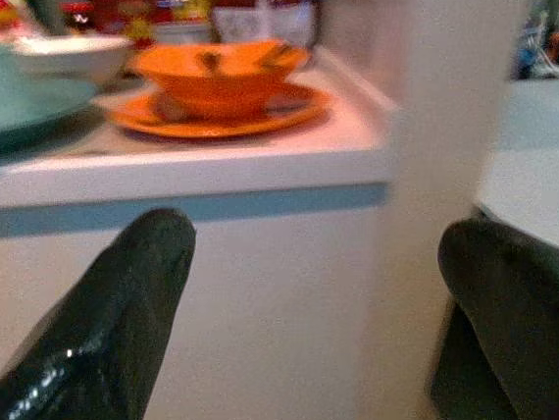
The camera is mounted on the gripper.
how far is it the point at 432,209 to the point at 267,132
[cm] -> 16.6 cm
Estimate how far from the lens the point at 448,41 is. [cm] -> 28.3 cm
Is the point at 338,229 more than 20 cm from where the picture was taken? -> yes
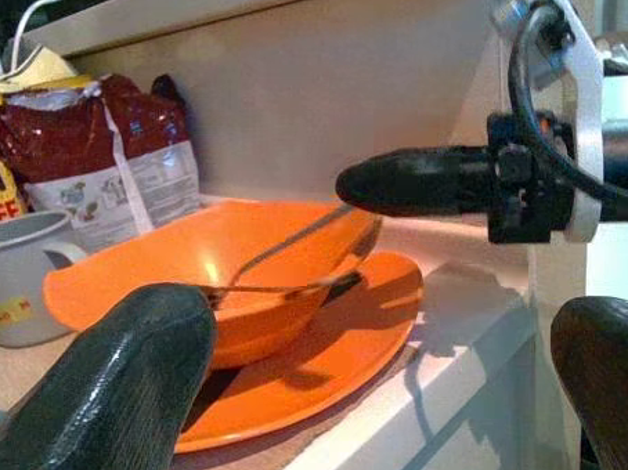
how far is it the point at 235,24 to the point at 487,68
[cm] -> 23.4 cm
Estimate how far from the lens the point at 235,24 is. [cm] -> 48.1 cm
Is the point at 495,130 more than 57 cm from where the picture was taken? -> no
